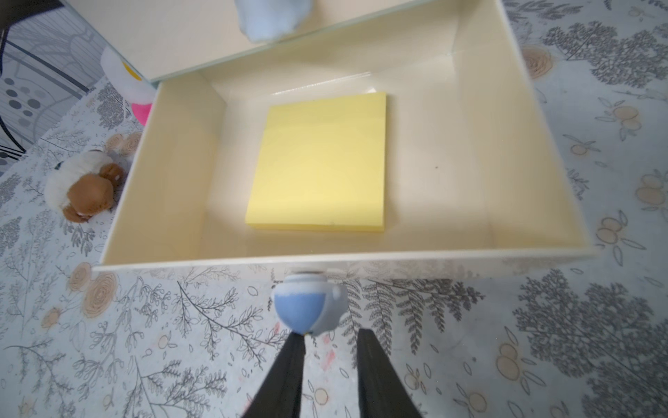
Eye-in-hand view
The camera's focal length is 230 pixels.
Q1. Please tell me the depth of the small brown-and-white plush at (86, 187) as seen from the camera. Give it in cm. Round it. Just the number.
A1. 25

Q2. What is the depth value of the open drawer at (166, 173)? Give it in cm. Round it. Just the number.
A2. 13

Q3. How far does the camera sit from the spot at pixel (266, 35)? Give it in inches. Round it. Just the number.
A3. 3

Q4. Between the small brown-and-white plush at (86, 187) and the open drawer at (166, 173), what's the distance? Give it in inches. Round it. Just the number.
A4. 8

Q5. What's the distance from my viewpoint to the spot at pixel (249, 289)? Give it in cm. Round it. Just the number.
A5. 19

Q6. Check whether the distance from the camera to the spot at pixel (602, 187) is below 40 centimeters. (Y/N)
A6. Y

